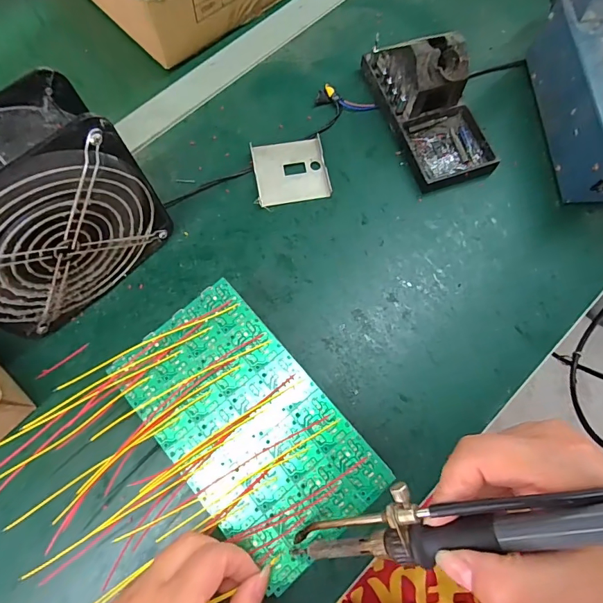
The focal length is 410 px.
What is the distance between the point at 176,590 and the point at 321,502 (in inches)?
3.83

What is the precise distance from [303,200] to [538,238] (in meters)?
0.220

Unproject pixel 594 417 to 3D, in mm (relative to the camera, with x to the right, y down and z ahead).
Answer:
(790, 313, 1102)

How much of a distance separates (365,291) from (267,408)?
14.2 cm

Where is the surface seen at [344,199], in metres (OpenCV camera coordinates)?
(0.041, -0.097, 0.387)

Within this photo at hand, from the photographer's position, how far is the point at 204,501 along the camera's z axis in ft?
0.850

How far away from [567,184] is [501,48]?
0.640 ft

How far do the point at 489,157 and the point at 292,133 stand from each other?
0.640 feet

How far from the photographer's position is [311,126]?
0.415 metres

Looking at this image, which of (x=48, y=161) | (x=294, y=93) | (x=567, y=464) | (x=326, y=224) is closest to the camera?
(x=567, y=464)

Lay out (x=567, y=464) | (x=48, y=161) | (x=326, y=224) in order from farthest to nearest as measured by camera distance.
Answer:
(x=326, y=224) → (x=48, y=161) → (x=567, y=464)

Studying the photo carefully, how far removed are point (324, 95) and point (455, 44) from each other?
0.416 ft

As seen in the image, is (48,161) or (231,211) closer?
(48,161)

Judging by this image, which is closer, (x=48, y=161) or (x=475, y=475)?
(x=475, y=475)

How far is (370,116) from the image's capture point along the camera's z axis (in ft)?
1.388

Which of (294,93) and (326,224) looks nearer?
(326,224)

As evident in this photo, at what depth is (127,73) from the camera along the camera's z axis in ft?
1.472

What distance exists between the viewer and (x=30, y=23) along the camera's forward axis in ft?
1.582

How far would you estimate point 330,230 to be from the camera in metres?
0.378

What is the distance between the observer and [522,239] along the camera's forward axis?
37.8 centimetres

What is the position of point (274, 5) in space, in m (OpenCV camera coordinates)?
(-0.032, -0.349, 0.482)

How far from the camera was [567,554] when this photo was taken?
0.529ft

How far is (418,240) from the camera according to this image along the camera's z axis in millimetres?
378
